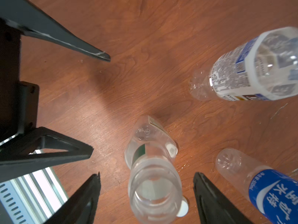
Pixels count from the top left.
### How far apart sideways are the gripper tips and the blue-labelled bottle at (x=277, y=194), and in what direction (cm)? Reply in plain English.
Taken left-right from the claw, the blue-labelled bottle at (x=277, y=194) is located 17.0 cm to the right.

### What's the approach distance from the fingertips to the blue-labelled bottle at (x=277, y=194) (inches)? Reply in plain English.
The remaining forward travel before the fingers are even with the blue-labelled bottle at (x=277, y=194) is 1.6 in.

